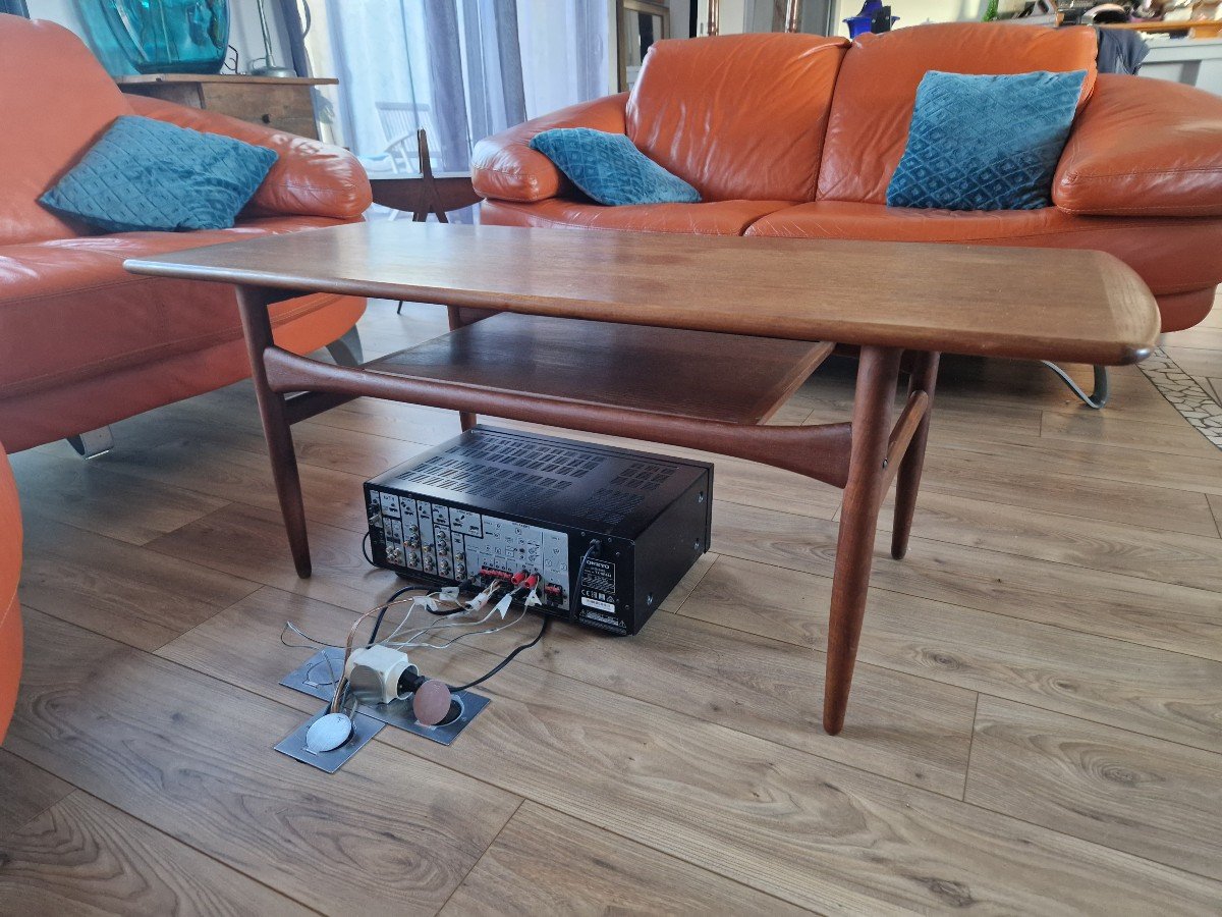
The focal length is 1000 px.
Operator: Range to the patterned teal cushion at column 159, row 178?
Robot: It's roughly 6.6 feet from the lens.
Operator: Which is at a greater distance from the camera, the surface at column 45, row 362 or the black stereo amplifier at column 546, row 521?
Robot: Farther: the surface at column 45, row 362
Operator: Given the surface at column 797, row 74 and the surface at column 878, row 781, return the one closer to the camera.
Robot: Should be the surface at column 878, row 781.
